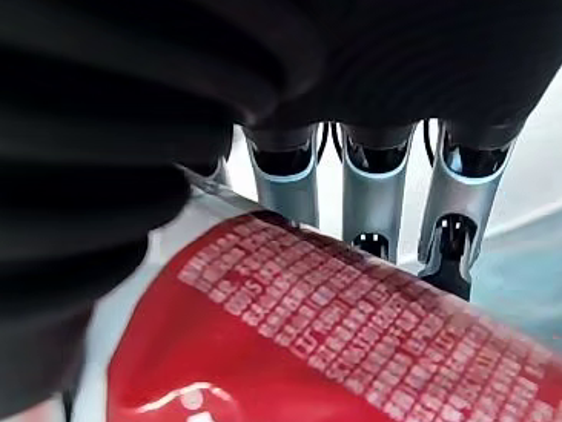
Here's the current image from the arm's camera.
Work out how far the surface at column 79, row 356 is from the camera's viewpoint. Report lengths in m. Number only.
0.071
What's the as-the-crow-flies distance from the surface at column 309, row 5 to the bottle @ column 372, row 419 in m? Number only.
0.053
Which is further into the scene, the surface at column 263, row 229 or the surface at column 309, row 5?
surface at column 263, row 229
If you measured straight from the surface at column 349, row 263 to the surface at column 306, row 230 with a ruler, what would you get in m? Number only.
0.012
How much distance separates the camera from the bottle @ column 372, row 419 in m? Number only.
0.062
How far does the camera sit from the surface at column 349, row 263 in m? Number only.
0.082
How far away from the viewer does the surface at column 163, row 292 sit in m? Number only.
0.079
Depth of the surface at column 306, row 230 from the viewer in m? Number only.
0.089
